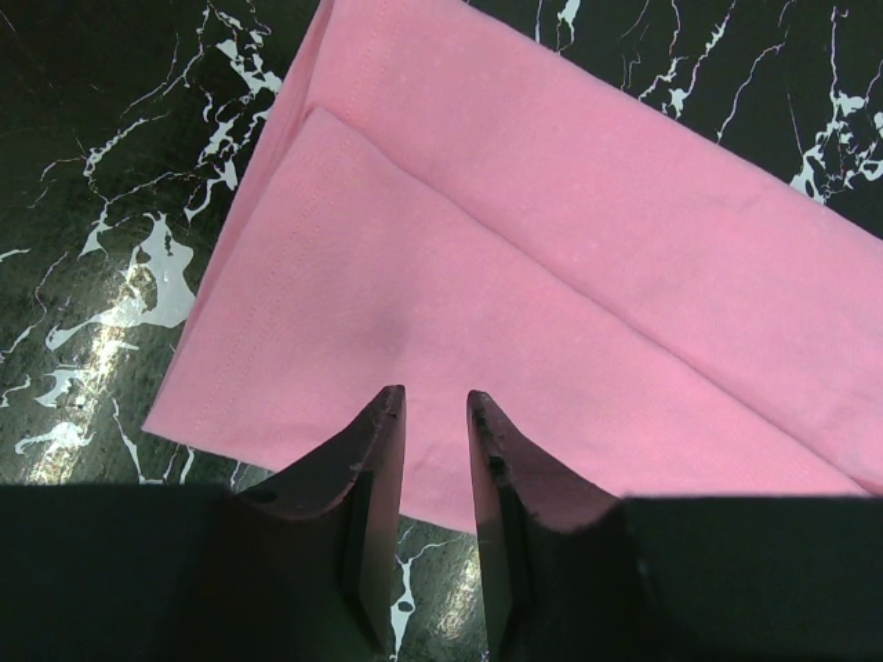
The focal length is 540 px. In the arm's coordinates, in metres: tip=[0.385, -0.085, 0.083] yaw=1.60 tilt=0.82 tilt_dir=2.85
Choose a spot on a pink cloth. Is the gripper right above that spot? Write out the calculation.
Pink cloth: pixel (538, 244)
Spot straight below the gripper: (384, 369)
Error right in the picture: about 0.065 m
Error up in the picture: about 0.050 m
Picture right, in the arm's axes = (cos(yaw), sin(yaw)) = (cos(1.60), sin(1.60)) = (-0.029, 1.000)
Picture up, in the arm's axes = (-sin(yaw), cos(yaw)) = (-1.000, -0.029)
Move = error right * picture right + error up * picture up = 0.065 * (-0.029, 1.000) + 0.050 * (-1.000, -0.029) = (-0.052, 0.064) m
Target = tip + move = (0.385, -0.085) + (-0.052, 0.064) = (0.333, -0.021) m
Distance to move = sqrt((-0.052)^2 + 0.064^2) = 0.082 m
Lined up (within 0.02 m)? 0.082 >= 0.02, so no
